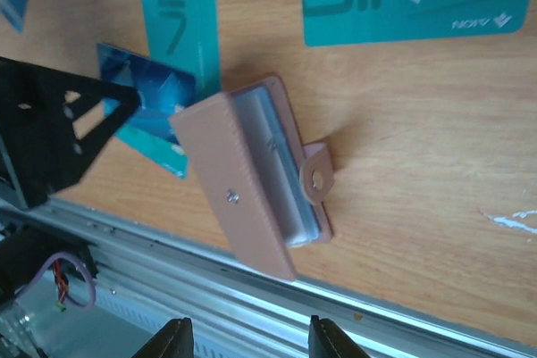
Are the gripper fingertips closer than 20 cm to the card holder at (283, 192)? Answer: yes
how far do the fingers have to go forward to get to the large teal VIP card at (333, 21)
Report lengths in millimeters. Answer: 108 mm.
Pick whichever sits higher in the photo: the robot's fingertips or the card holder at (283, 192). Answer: The card holder at (283, 192) is higher in the photo.
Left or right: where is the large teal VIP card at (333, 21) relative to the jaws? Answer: It's right for the large teal VIP card at (333, 21).
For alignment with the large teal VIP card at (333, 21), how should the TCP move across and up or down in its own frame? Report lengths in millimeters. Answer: In the gripper frame, pointing the fingers straight at the large teal VIP card at (333, 21) calls for a shift of 37 mm to the right and 81 mm up.
